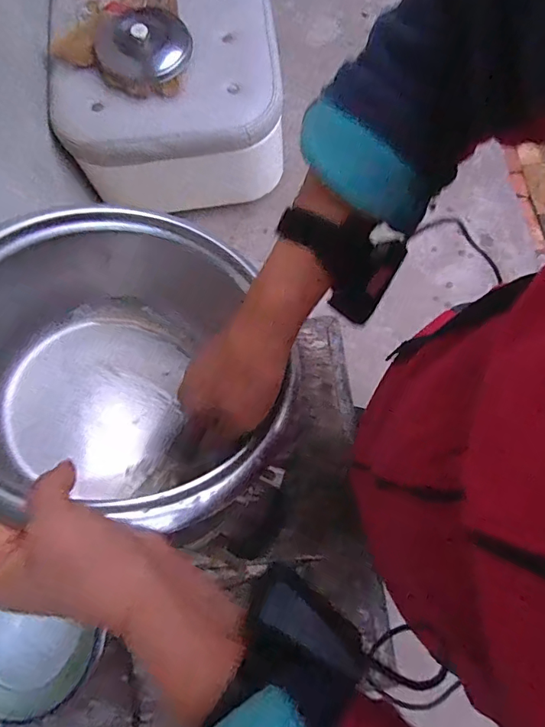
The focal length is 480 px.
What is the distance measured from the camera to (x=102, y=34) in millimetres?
1125

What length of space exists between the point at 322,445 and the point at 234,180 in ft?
3.041

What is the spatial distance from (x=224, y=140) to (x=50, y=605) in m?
1.121

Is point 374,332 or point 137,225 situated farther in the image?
point 374,332

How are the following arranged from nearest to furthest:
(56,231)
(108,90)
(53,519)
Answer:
(53,519), (56,231), (108,90)

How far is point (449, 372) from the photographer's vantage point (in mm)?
346

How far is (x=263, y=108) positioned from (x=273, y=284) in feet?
3.328

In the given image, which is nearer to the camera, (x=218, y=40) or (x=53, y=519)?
(x=53, y=519)

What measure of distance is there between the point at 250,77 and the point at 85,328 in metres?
0.987

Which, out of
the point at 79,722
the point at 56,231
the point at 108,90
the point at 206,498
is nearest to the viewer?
the point at 206,498

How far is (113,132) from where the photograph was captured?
1.184 meters

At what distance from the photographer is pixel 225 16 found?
1230 mm

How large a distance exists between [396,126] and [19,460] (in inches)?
15.63

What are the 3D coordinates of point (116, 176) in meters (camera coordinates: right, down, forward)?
(-0.430, -0.521, 1.311)

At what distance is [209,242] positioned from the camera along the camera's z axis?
17.22 inches

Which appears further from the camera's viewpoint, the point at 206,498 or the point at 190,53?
the point at 190,53

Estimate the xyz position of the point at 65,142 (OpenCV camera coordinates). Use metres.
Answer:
(-0.528, -0.567, 1.210)

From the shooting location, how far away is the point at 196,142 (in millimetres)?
1163

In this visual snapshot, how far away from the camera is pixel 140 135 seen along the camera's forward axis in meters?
1.168

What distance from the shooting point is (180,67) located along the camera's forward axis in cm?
116.5

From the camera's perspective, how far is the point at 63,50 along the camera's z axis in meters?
1.167

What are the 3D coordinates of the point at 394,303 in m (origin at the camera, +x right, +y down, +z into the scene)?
(0.371, -0.186, 1.433)

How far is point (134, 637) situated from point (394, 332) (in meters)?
1.263
